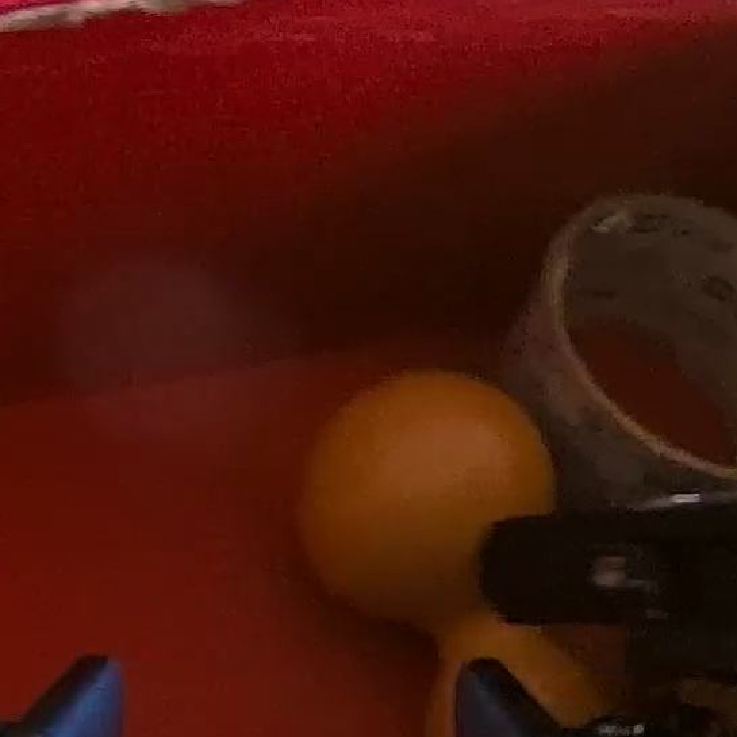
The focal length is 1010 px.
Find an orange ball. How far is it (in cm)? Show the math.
Location: (423, 459)
Edge pixels: (340, 600), (496, 389)
Apparent span = sqrt((496 - 340)^2 + (600 - 389)^2) = 262 px
Real span: about 5.6 cm
Depth = focal length * real span / apparent span = 1010 * 5.6 / 262 = 21.6 cm
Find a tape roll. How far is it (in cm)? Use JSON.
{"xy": [687, 276], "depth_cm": 25.8}
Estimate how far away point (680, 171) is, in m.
0.232
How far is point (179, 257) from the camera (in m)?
0.217
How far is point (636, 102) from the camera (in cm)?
20.5
